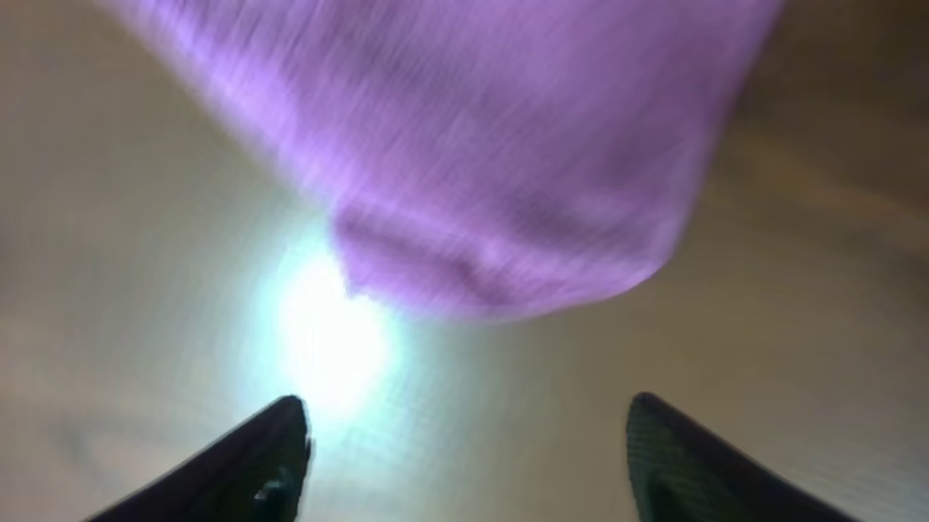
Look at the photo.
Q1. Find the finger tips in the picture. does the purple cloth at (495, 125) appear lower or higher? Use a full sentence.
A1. In the picture, the purple cloth at (495, 125) appears higher than the finger tips.

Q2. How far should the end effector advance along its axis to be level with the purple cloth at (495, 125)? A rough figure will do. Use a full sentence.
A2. Looking down the gripper's axis, the fingertips are behind the purple cloth at (495, 125) by 10 centimeters.

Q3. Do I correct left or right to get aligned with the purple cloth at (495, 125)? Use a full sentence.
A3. Relative to the gripper, the purple cloth at (495, 125) is on the right.

